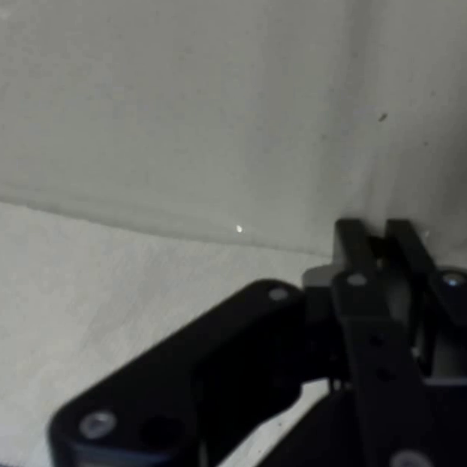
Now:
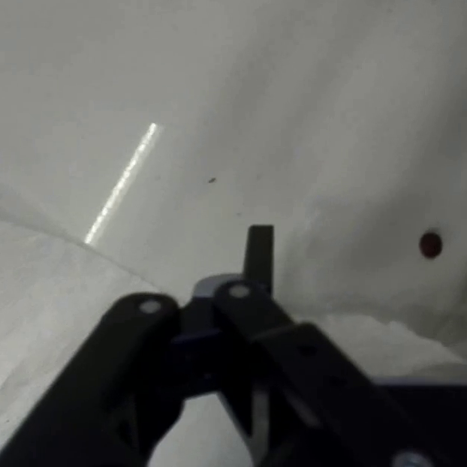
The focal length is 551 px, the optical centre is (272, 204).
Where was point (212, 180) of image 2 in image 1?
[383, 115]
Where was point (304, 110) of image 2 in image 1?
out of view
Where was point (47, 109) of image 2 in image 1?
[192, 108]
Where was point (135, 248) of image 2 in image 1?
[327, 219]
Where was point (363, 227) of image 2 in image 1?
out of view
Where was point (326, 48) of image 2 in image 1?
out of view
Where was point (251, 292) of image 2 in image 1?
on the gripper
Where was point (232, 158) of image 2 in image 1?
[397, 81]
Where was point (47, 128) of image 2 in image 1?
[198, 126]
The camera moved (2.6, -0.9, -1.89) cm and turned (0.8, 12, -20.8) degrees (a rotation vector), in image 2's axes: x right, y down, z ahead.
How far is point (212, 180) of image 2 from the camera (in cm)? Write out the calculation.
In image 1: (383, 115)
Lens distortion: small
Corrected for the turn = (383, 115) rotated by (-0.8, -12, 20.8) degrees = (291, 148)
Parallax in x = 291 - 212 = 79 px
Pixels from centre = 291 - 272 = 19 px
Depth = (focal length · move right - pixels from centre · move ahead) / parallax = (551 · 2.6 - 19 · (-1.89)) / 79 = (1432.6 - (-35.91)) / 79 = 1468.51 / 79 = 18.6 cm
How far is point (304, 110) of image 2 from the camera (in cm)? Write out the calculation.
In image 1: out of view, so can't triangulate
Depth ≈ 18.1 cm
